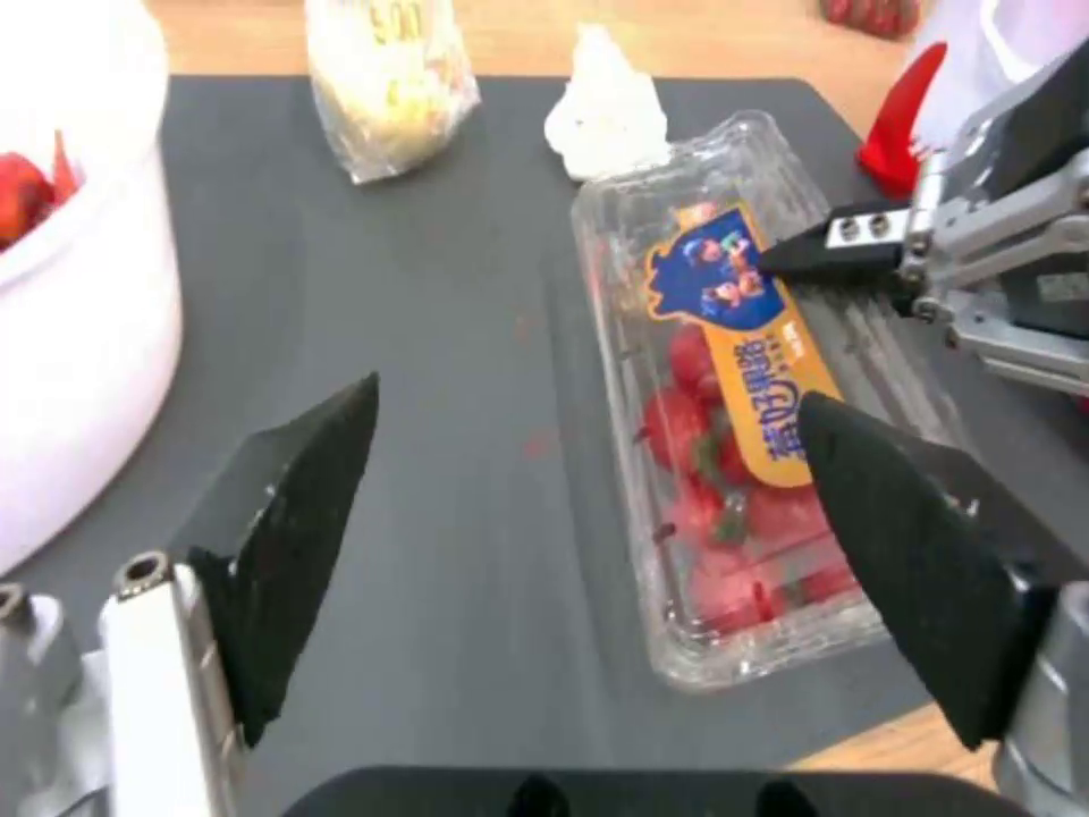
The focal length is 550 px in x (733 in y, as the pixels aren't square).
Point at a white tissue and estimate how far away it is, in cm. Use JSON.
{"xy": [607, 123], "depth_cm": 35.6}
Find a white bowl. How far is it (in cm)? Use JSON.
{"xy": [89, 285], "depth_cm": 17.1}
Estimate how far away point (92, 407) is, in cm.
18.7
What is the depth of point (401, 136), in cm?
31.3
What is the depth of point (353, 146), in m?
0.315
